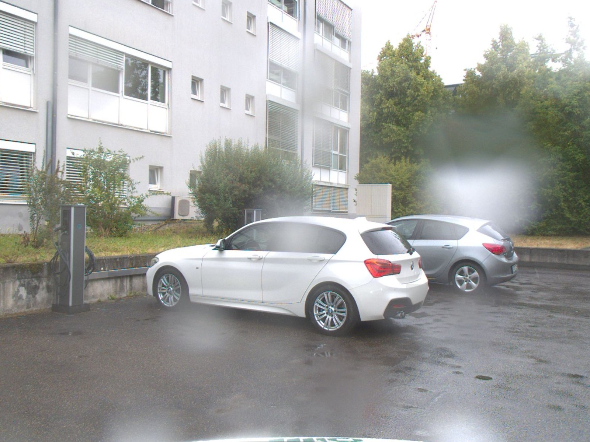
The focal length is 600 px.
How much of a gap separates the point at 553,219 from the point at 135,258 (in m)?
18.9

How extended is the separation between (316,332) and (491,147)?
20.4m

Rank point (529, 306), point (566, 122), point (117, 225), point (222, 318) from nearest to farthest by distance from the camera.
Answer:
point (222, 318), point (529, 306), point (117, 225), point (566, 122)

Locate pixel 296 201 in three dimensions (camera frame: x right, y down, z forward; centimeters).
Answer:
(4, -50, 1616)

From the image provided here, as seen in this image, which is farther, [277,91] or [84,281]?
[277,91]

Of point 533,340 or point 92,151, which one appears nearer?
point 533,340

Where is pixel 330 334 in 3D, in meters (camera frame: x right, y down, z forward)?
(0.44, 1.36, 7.46)

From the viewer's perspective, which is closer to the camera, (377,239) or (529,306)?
(377,239)

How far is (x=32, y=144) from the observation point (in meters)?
14.6

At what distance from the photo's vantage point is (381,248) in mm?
7496

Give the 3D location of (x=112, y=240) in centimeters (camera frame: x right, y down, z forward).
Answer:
(-409, 42, 1327)

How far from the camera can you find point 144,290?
1031 centimetres

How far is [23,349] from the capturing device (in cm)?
633

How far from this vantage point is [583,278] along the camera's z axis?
48.5 ft

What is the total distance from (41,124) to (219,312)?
28.7 feet

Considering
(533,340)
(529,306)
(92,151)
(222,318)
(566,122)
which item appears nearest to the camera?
(533,340)

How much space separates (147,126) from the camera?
1844 centimetres

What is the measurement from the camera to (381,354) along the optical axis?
7.21m

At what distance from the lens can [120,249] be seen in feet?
36.9

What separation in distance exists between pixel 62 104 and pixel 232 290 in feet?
31.3

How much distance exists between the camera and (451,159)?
42860 mm

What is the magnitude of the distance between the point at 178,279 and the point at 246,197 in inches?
278

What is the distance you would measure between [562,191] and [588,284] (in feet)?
35.8
